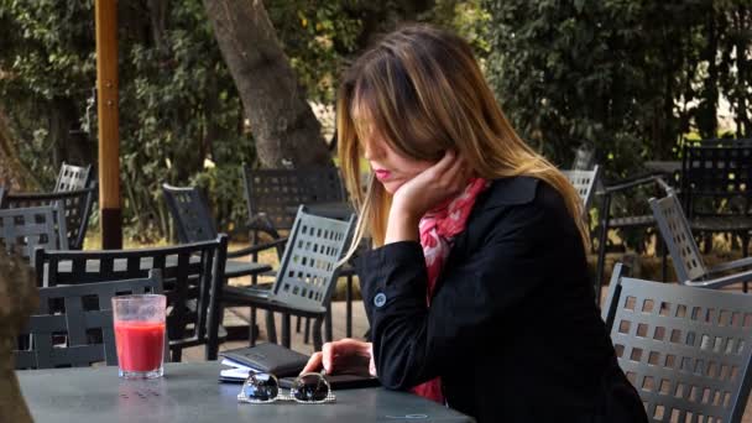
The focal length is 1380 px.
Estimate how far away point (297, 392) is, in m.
2.445
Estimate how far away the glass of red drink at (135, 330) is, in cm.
269.3
